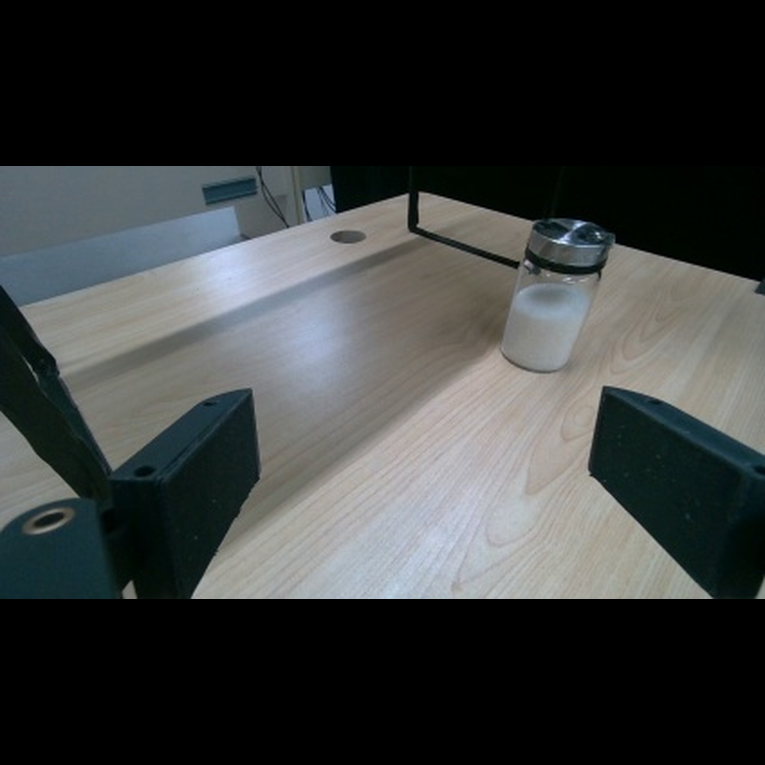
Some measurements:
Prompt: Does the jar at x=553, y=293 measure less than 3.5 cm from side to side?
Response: no

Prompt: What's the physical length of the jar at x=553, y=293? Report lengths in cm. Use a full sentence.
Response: The longest side of the jar at x=553, y=293 is approximately 12.0 cm.

